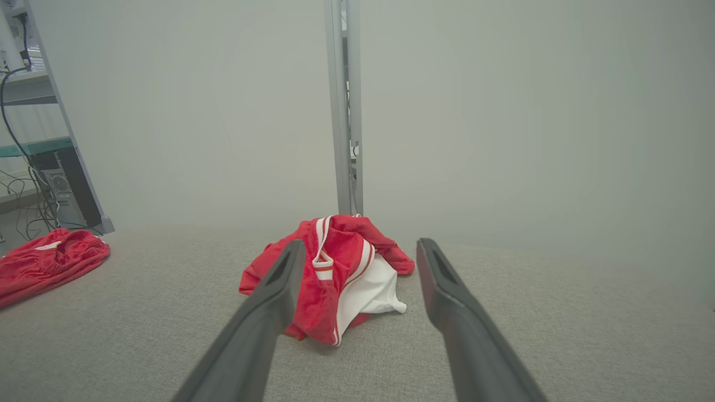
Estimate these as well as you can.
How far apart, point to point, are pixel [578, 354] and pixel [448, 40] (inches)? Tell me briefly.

Close to 24.4 inches.

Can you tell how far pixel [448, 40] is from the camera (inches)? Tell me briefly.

About 23.1 inches.

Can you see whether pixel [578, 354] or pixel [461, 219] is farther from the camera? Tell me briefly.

Pixel [461, 219] sits farther back.

